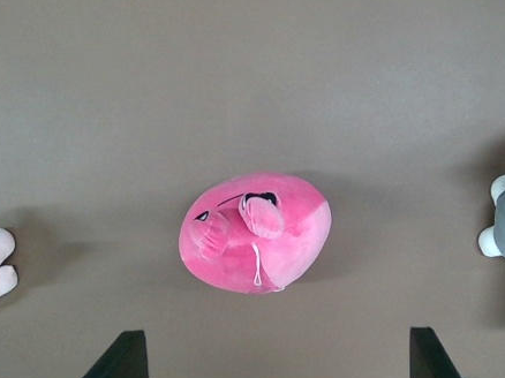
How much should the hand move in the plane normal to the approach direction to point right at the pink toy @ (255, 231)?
40 millimetres left; 31 millimetres down
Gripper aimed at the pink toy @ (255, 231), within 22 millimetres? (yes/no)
no
